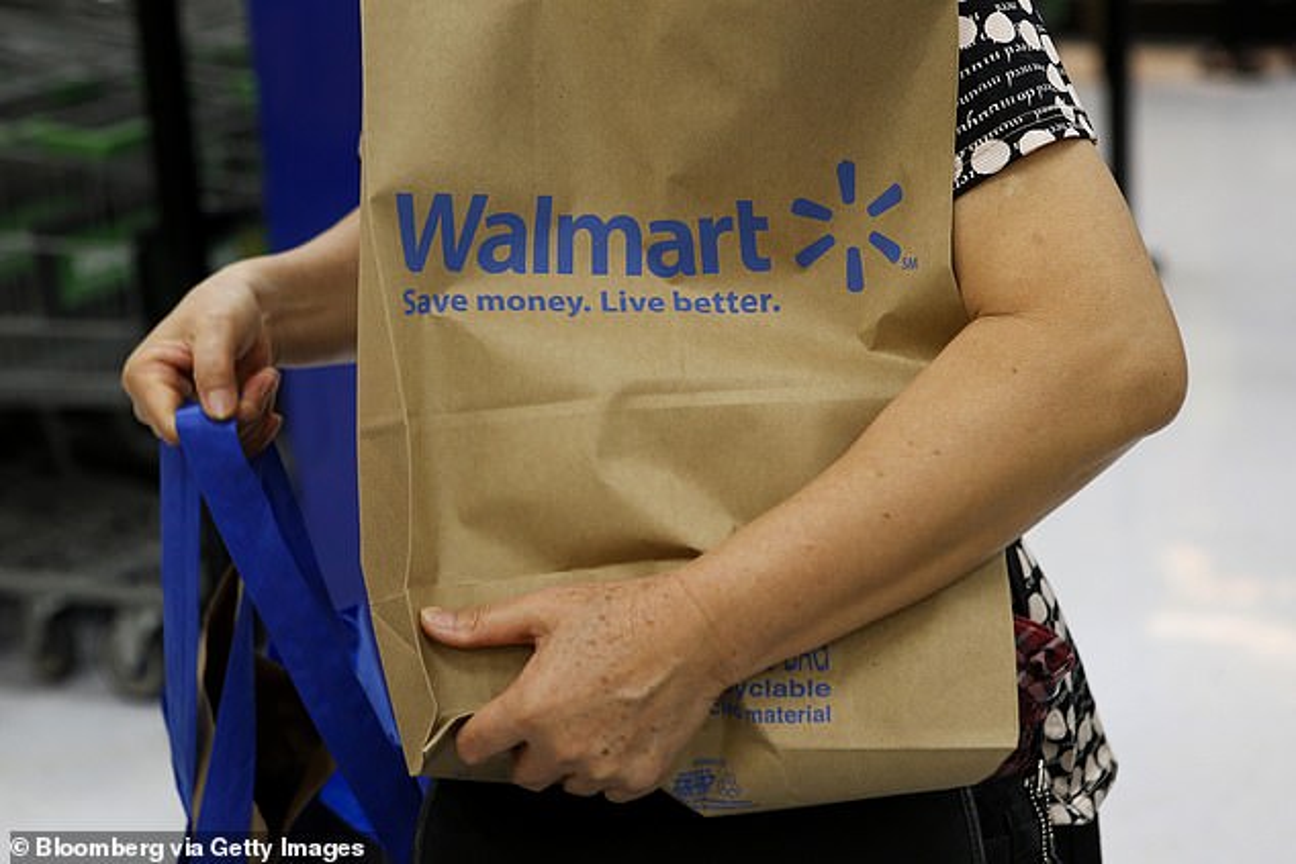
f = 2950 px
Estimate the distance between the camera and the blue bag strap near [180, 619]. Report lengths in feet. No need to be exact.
5
